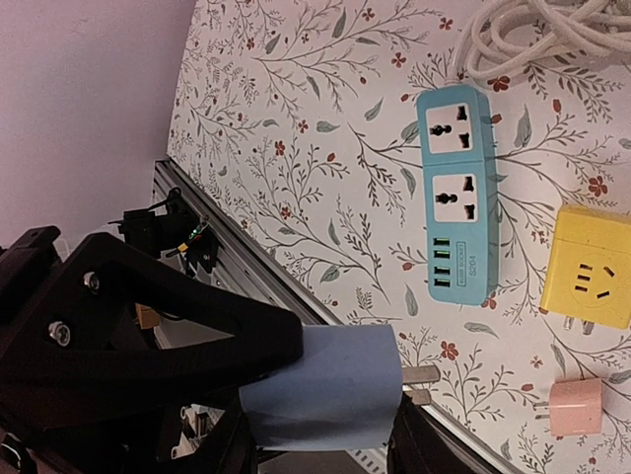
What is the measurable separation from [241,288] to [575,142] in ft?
1.50

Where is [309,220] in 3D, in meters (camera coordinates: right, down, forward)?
(-0.009, -0.016, 0.374)

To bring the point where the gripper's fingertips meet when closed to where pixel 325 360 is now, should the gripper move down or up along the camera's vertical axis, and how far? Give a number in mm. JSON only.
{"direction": "up", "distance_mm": 20}

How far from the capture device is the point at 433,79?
0.25 m

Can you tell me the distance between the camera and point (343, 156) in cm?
32.7

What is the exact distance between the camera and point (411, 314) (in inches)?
11.74

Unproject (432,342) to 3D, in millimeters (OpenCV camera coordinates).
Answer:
(105, 98, 286)

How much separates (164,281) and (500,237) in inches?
9.13

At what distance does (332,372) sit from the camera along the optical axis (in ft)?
0.27

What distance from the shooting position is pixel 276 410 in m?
0.08

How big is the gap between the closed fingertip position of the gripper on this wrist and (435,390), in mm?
245

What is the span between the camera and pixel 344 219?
1.107 ft

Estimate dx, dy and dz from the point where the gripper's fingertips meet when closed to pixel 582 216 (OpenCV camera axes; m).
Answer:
(0.141, -0.062, 0.049)

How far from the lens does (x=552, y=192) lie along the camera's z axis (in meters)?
0.20

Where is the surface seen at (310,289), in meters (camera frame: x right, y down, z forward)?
(-0.008, 0.064, 0.391)

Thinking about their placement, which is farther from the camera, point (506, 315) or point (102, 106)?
point (102, 106)

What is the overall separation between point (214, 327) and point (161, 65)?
2.203 feet

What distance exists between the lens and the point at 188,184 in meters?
0.58

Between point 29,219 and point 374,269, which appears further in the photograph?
point 29,219

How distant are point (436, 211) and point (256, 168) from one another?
0.26 m

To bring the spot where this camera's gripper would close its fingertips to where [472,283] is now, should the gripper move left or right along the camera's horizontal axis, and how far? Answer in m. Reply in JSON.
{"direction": "right", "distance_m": 0.110}

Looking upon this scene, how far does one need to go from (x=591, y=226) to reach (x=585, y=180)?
0.06 m

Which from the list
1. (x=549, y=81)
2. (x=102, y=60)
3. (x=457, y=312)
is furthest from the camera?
(x=102, y=60)

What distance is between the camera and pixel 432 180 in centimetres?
23.4

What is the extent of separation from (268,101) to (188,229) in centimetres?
28.0

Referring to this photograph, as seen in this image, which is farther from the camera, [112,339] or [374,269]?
[374,269]

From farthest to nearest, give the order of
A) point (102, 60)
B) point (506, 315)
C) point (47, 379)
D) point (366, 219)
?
point (102, 60) > point (366, 219) > point (506, 315) > point (47, 379)
